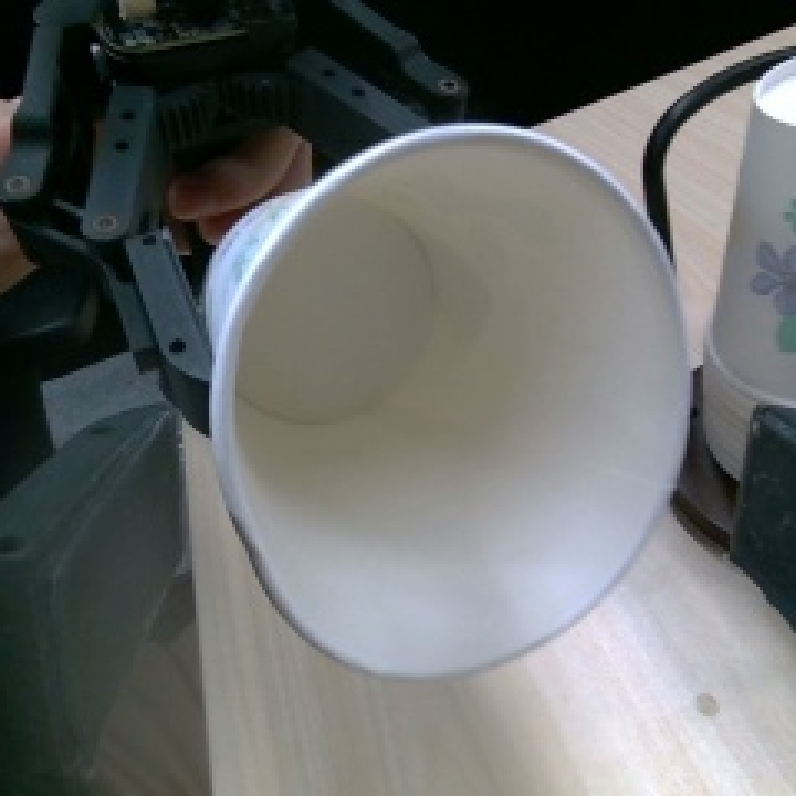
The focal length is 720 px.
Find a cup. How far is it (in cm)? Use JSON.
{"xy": [449, 396], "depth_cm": 15.4}
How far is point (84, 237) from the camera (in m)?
0.14
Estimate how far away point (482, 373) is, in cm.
14.7
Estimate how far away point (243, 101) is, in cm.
18.5
